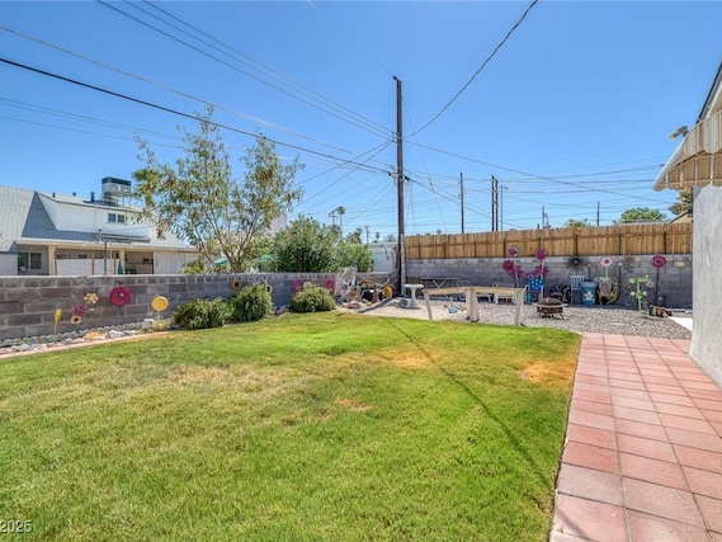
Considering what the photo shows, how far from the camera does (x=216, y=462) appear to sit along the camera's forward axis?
8.82ft

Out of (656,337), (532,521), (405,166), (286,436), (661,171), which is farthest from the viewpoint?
(405,166)

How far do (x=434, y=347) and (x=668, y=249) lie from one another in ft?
39.8

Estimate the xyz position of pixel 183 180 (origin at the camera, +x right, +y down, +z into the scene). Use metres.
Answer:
(-5.79, -2.95, 11.94)

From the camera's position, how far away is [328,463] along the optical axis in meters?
2.67

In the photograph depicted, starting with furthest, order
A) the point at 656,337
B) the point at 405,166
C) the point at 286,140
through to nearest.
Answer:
the point at 405,166 → the point at 286,140 → the point at 656,337

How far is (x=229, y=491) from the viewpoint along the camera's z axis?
2.33 m

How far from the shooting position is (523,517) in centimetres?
212

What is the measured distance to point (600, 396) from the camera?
4.25 m

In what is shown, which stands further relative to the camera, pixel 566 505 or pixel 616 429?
pixel 616 429

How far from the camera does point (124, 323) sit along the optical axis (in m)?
8.57

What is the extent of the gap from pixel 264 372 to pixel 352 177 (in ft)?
45.5

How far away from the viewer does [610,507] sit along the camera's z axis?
2.28 m

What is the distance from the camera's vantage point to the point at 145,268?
2538 cm

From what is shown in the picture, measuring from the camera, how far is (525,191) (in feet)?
83.4

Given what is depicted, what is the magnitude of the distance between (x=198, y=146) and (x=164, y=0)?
5.36 m

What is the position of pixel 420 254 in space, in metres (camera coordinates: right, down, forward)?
(3.08, -0.87, 18.72)

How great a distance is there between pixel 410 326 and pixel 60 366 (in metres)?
6.57

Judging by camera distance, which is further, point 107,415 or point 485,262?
point 485,262

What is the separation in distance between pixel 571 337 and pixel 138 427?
7.66 m

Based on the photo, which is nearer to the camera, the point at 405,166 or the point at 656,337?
the point at 656,337

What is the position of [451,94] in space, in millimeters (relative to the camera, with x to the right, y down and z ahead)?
(2983, -5846, 11973)

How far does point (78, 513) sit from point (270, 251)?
43.3 feet
